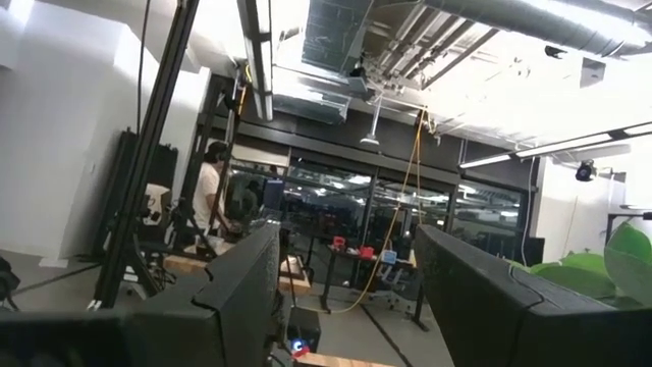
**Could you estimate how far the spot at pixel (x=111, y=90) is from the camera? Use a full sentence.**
The estimated depth of the spot at pixel (x=111, y=90) from the camera is 3.58 m.

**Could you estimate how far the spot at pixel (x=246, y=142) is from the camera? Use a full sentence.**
Judging by eye, the spot at pixel (x=246, y=142) is 4.96 m from the camera.

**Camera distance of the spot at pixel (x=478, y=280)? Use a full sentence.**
The distance between the lens and the spot at pixel (x=478, y=280) is 0.07 m.

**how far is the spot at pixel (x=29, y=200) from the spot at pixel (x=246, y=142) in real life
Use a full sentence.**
The spot at pixel (x=29, y=200) lies at a distance from the spot at pixel (x=246, y=142) of about 2.58 m.

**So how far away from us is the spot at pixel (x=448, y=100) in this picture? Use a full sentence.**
The estimated depth of the spot at pixel (x=448, y=100) from the camera is 4.17 m.

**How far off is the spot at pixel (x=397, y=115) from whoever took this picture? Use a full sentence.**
Looking through the camera, the spot at pixel (x=397, y=115) is about 4.97 m away.

